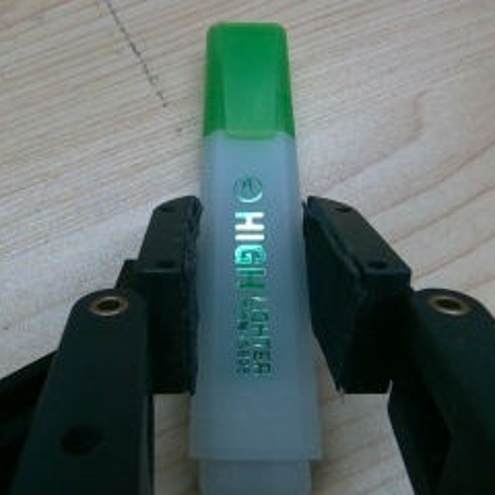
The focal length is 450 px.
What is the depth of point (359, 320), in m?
0.074
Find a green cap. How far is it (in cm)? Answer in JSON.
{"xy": [248, 112], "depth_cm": 10.6}
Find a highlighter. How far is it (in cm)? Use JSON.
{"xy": [254, 427], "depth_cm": 7.7}
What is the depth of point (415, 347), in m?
0.068
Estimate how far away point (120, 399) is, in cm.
5.5
